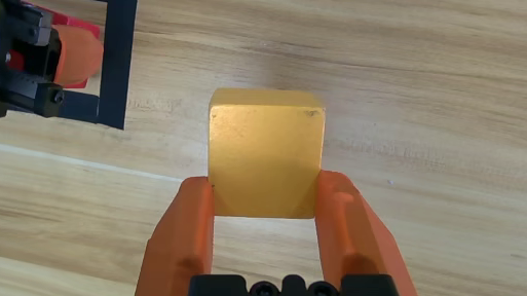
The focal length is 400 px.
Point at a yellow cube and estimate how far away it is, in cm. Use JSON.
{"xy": [264, 131], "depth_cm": 14.0}
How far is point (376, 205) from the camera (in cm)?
27.5
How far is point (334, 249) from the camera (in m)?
0.113
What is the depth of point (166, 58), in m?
0.268
